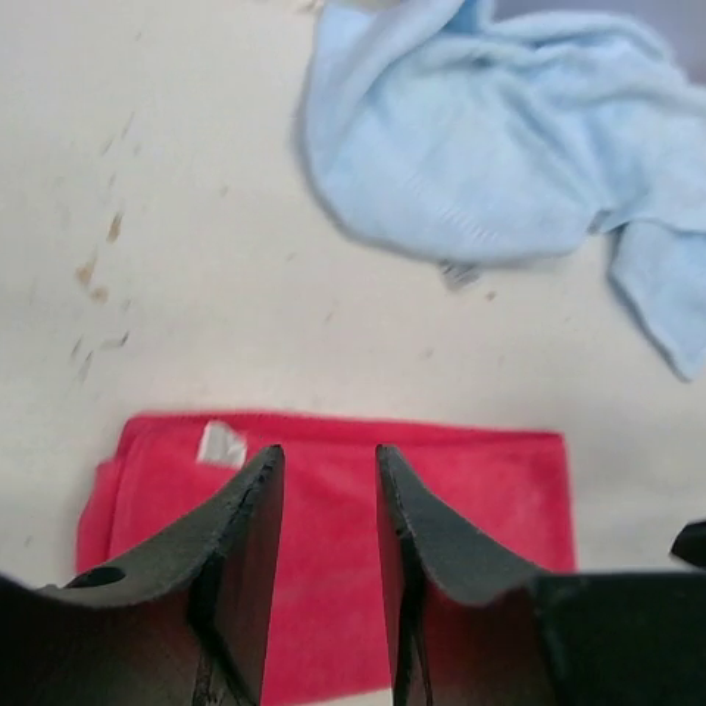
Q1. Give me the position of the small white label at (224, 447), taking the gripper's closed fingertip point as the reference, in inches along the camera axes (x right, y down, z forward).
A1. (-2.6, 0.9, 6.3)

